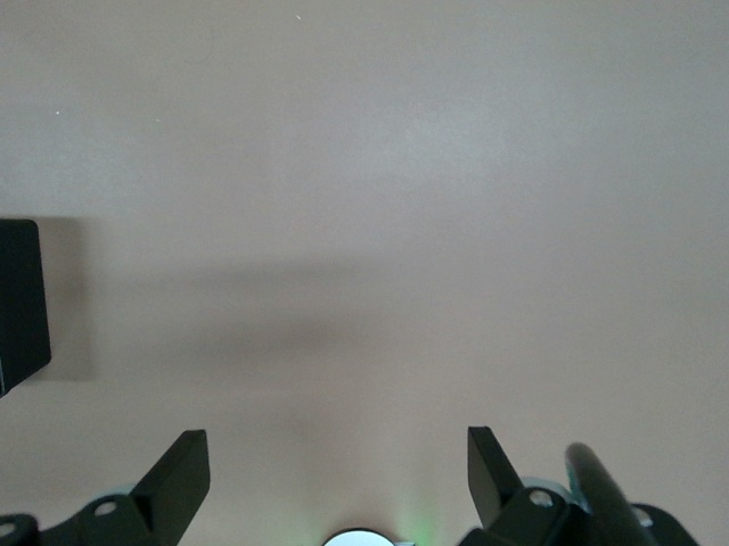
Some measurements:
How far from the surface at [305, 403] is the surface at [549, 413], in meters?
0.383
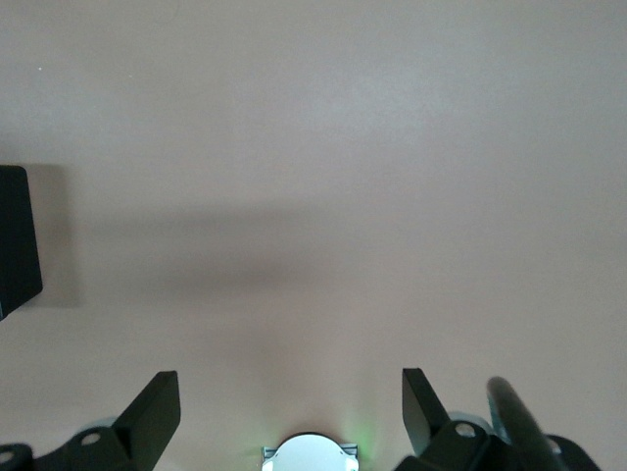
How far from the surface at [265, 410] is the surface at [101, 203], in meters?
0.481
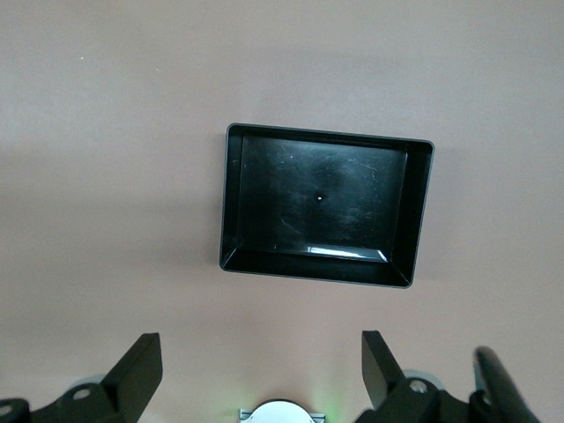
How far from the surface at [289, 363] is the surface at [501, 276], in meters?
0.457
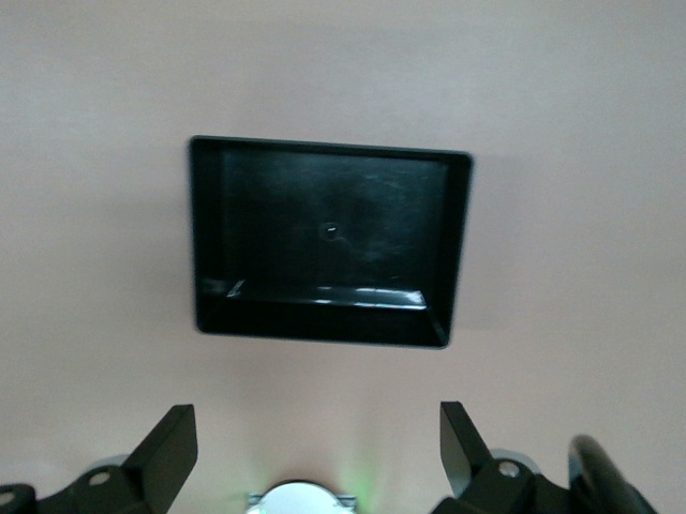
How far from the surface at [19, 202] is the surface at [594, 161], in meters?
0.796
